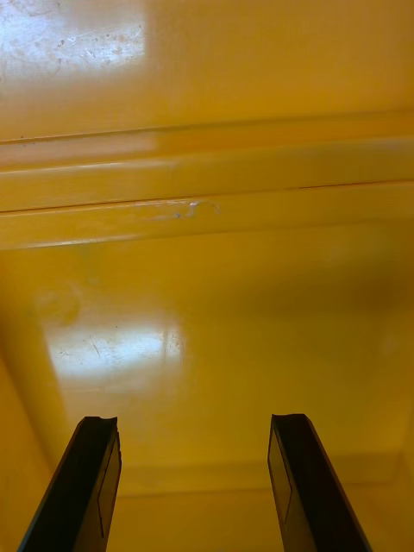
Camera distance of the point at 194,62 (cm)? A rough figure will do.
Maybe 16 centimeters.
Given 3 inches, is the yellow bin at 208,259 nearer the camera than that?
No
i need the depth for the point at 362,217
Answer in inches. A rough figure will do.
5 inches.
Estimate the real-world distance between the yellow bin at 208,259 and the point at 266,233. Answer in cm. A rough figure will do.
Somewhere around 4 centimeters.
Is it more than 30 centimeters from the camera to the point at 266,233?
No
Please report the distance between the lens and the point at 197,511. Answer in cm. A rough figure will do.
I'd say 29 centimeters.
